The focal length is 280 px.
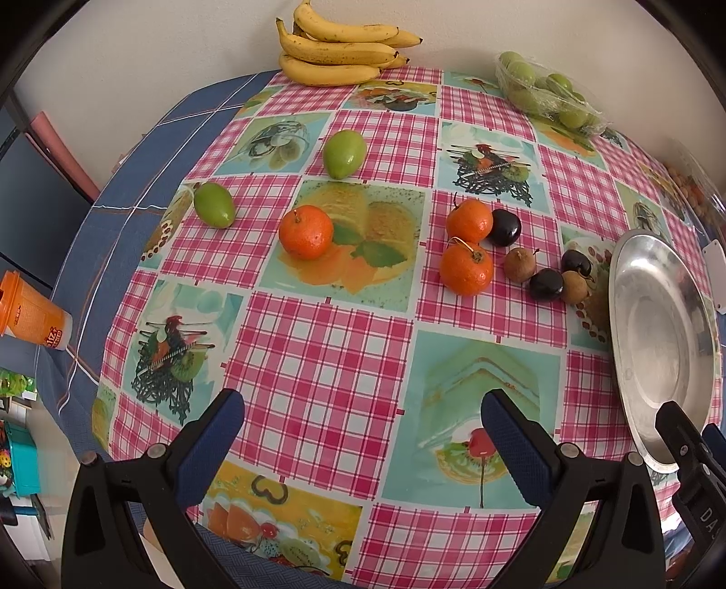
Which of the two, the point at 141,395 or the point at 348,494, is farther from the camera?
the point at 141,395

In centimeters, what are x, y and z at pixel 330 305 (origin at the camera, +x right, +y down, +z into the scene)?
(-2.2, -0.4, 19.7)

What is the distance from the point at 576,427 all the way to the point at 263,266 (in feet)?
0.91

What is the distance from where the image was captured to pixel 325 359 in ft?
0.60

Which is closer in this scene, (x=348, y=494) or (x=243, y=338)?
(x=348, y=494)

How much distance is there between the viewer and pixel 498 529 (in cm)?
13.0

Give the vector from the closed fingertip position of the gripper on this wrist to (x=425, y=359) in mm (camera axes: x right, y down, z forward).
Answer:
(42, -3, 48)

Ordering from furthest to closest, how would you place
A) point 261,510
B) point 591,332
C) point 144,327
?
point 144,327, point 591,332, point 261,510

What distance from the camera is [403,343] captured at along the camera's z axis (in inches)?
7.22

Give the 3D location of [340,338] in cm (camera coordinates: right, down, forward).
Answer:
(-1.4, 1.8, 18.8)

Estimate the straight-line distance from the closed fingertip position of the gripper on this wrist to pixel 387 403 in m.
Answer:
0.05

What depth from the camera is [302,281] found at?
0.675ft

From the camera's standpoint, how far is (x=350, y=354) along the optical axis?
18.4 cm

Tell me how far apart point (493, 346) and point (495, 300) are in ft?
0.12

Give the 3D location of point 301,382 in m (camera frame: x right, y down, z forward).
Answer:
(-0.040, 0.047, 0.179)

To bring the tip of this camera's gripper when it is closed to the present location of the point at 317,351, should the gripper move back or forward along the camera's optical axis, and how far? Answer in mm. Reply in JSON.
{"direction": "forward", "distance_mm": 55}

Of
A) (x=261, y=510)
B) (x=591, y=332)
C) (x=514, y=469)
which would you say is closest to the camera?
(x=514, y=469)

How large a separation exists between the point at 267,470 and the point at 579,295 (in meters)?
0.26

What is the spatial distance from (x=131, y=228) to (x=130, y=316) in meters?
0.14

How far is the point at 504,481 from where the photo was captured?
143 mm

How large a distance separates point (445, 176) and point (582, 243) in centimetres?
14.9

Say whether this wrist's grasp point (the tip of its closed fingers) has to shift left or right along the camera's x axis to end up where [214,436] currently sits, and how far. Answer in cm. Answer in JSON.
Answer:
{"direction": "left", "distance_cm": 4.8}

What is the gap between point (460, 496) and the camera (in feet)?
0.47

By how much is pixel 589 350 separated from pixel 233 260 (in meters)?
0.31

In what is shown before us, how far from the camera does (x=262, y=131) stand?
0.28m

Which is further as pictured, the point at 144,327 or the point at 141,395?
the point at 144,327

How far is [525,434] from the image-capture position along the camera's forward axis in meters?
0.07
